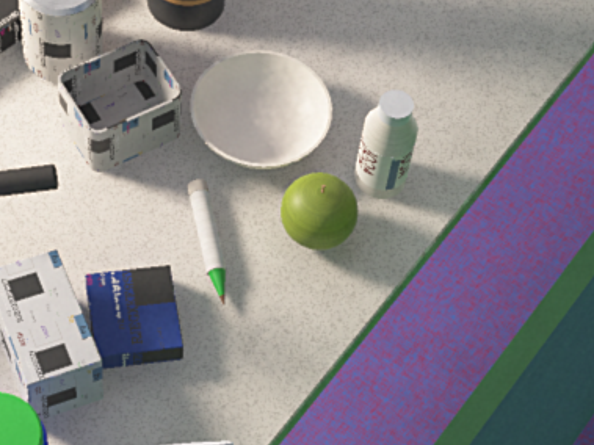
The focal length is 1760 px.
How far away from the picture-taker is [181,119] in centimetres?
163.8

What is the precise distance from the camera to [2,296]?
144.4 cm

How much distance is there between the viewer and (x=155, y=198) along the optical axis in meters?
1.591

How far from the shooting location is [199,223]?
1.563 metres

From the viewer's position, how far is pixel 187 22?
168.1cm

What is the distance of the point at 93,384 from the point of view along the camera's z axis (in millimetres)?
1450
